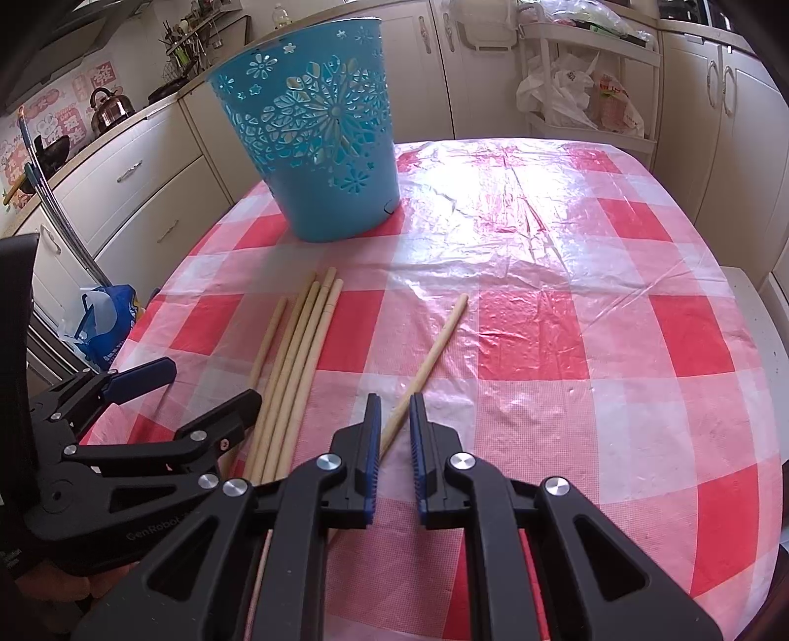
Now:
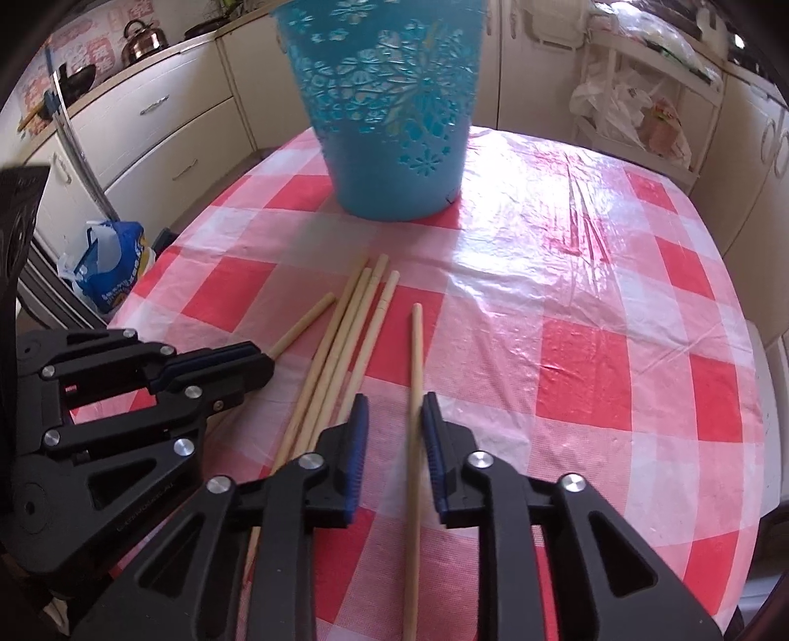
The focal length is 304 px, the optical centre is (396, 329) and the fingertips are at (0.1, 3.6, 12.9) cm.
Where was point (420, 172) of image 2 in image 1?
[351, 190]
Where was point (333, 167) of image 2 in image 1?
[280, 203]
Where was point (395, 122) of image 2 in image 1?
[318, 151]
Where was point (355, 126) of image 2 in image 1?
[287, 163]
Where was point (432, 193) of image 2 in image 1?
[368, 207]
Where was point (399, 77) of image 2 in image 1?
[311, 113]
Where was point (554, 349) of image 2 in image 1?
[492, 317]
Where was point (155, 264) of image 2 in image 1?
[145, 312]
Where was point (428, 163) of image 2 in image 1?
[356, 181]
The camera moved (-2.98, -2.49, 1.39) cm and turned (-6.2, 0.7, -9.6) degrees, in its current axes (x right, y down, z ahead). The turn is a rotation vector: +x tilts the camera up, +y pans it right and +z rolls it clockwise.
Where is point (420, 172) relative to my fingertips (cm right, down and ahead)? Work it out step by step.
Match in image 1: (351, 190)
Lens distortion: too large to triangulate
Depth: about 16.8 cm
Right of the camera: about 1.5 cm
Down from the camera: about -9.6 cm
From the fingertips = (right, down, depth) - fingertips = (1.5, -9.6, 16.8) - (0.1, 3.6, 12.9) = (1.4, -13.2, 3.9) cm
Between the fingers? no
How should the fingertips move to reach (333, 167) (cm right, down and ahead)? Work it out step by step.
Match in image 1: (280, 203)
Lens distortion: too large to triangulate
Depth: about 18.0 cm
Right of the camera: about -4.3 cm
Down from the camera: about -10.9 cm
From the fingertips = (right, down, depth) - fingertips = (-4.3, -10.9, 18.0) - (0.1, 3.6, 12.9) = (-4.4, -14.5, 5.1) cm
Between the fingers? no
